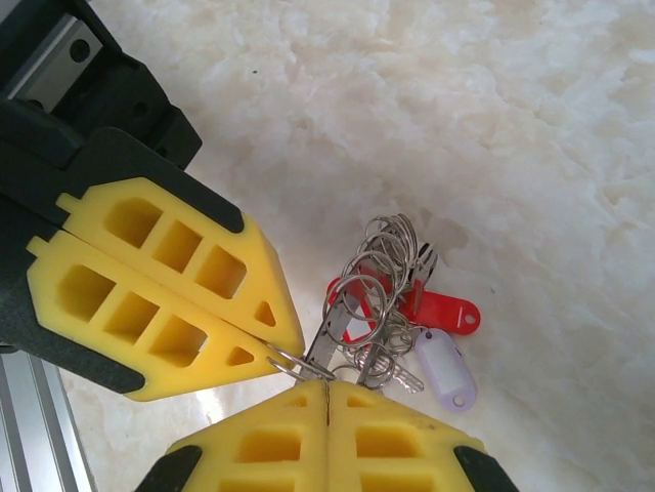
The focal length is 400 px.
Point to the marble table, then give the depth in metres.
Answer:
(512, 123), 0.291 metres

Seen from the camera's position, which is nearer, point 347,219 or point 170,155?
point 170,155

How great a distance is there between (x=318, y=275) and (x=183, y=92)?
0.791 feet

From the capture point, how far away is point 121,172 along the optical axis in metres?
0.09

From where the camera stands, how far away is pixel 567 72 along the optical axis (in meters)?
0.30

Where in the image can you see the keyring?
[381,269]

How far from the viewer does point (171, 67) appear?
40.7 centimetres

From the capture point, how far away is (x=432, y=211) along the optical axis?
278 millimetres

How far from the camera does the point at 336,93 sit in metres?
0.34

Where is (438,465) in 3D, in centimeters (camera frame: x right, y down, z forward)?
(1.6, 3.2, 5.9)

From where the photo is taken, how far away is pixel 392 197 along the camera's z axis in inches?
11.39

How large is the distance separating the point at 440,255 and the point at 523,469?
128 mm

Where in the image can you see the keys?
[381,306]

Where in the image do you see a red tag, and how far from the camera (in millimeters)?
[442,311], 234 millimeters

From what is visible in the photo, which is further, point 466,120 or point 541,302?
point 466,120

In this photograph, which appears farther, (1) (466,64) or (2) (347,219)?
(1) (466,64)

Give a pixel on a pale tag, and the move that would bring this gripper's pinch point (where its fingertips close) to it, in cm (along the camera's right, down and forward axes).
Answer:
(450, 374), offset (6.7, 3.3, 12.8)

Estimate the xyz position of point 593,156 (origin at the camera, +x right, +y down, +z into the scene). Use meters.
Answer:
(0.178, -0.063, 0.267)

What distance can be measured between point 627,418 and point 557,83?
22.9cm

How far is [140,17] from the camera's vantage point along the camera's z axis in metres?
0.46

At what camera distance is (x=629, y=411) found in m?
0.21

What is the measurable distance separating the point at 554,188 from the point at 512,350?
113 mm
